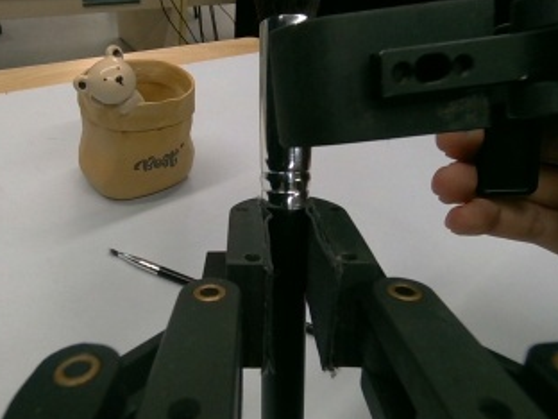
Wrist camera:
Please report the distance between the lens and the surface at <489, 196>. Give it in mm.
178 mm.
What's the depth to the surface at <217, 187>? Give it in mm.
312 mm.
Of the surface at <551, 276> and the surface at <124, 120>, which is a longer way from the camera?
The surface at <551, 276>.
